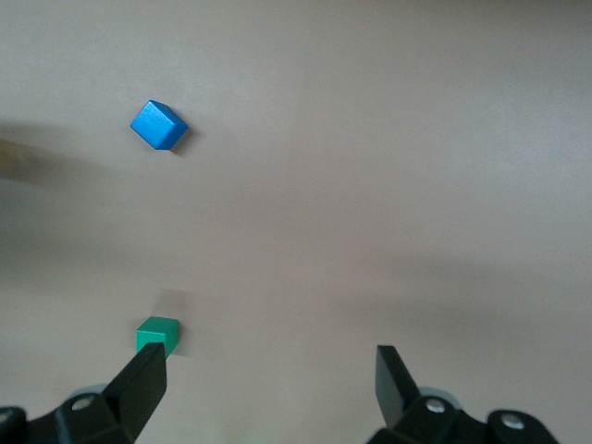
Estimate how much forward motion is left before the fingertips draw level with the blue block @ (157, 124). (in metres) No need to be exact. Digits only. 0.36
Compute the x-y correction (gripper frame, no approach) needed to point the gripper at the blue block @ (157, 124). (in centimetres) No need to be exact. left by 18 / up by 16
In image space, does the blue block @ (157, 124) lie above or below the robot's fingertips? above
